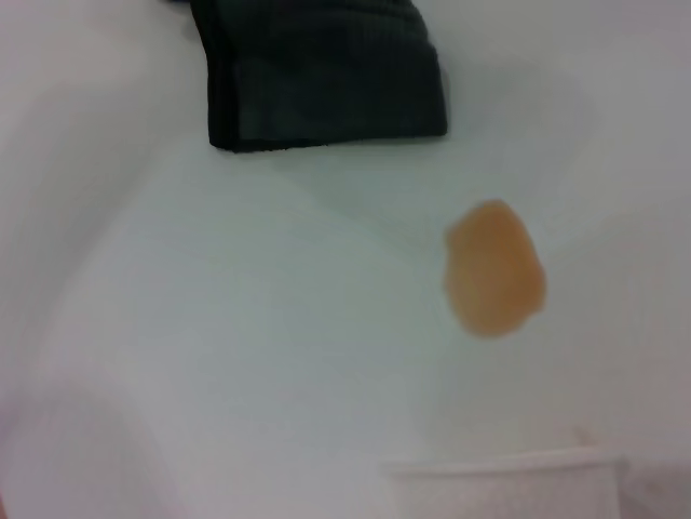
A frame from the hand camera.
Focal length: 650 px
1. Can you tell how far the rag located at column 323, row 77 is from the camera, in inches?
11.2 in
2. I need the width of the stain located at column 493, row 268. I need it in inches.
1.5 in
